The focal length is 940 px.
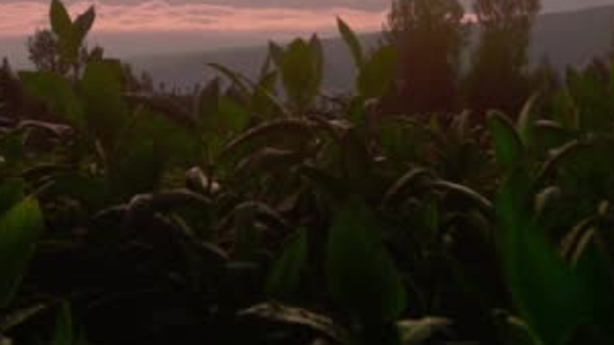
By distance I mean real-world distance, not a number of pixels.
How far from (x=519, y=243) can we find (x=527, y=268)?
1.1 inches

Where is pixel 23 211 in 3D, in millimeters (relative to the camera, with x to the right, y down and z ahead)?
(-473, 67, 1529)

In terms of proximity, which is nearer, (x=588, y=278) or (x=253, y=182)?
(x=588, y=278)

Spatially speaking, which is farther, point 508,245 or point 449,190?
point 449,190

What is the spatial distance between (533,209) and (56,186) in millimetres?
1056

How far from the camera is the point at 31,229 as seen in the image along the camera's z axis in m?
1.53

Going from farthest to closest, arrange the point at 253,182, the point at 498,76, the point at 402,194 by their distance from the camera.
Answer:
the point at 498,76 → the point at 253,182 → the point at 402,194

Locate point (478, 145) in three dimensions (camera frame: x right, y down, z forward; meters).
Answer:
(0.49, -0.08, 2.78)

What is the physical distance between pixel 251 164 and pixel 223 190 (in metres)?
0.25

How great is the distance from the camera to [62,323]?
51.9 inches

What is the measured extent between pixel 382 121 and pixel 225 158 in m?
0.80

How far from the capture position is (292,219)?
2.21m

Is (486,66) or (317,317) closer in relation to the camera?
(317,317)

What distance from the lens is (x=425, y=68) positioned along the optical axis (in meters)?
46.3

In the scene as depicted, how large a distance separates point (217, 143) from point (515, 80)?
2465 cm

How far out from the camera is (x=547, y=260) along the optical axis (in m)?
1.10

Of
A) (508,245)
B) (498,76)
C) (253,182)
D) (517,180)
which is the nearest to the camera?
(508,245)

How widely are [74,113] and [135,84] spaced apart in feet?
1.84

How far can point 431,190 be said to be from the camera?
214 cm

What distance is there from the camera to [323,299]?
1781 mm

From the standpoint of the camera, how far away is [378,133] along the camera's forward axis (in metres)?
2.82

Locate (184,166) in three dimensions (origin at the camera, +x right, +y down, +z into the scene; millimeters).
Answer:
(-319, -15, 2430)

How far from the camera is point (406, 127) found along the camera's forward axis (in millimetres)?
2846
